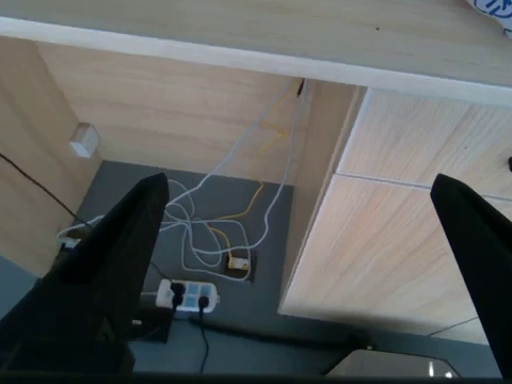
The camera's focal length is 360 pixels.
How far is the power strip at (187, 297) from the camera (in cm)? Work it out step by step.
Physical size: about 8.1 cm
Edge pixels: (186, 310), (189, 280)
Size in pixels = sqrt((189 - 186)^2 + (310 - 280)^2) = 30 px
Distance from the camera = focal length * physical size / size in pixels = 360 * 8.1 / 30 = 97.2 cm
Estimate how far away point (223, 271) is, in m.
1.066
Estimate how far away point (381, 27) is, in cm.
31.0
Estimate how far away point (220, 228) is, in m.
1.126
